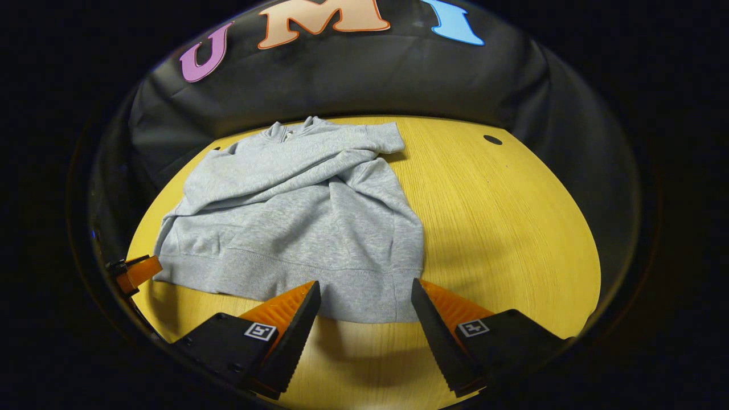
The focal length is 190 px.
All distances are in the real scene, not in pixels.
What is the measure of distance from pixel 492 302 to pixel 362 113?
54.5cm

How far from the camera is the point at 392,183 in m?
0.22

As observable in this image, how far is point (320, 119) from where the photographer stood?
0.37 meters

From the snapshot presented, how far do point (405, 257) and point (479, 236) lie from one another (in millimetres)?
97

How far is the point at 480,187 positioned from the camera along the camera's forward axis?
0.771 feet

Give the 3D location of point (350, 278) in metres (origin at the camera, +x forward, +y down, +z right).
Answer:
(0.150, 0.068, -0.013)

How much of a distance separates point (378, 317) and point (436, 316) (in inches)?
2.39

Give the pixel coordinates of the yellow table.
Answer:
(512, 228)

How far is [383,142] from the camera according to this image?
267 millimetres

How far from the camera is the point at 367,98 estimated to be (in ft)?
1.35

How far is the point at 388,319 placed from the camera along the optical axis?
0.12 meters

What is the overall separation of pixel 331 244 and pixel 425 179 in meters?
0.17

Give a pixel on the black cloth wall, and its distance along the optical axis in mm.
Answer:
(353, 74), 353 mm

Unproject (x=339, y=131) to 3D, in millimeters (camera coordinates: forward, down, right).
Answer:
(315, -169, -48)

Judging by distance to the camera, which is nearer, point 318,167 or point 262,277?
point 262,277

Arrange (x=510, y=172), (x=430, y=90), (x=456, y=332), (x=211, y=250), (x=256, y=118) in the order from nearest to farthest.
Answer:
(x=456, y=332) < (x=211, y=250) < (x=510, y=172) < (x=430, y=90) < (x=256, y=118)

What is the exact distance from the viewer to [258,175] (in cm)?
23.2

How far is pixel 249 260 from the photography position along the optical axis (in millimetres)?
145

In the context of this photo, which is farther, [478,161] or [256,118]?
[256,118]
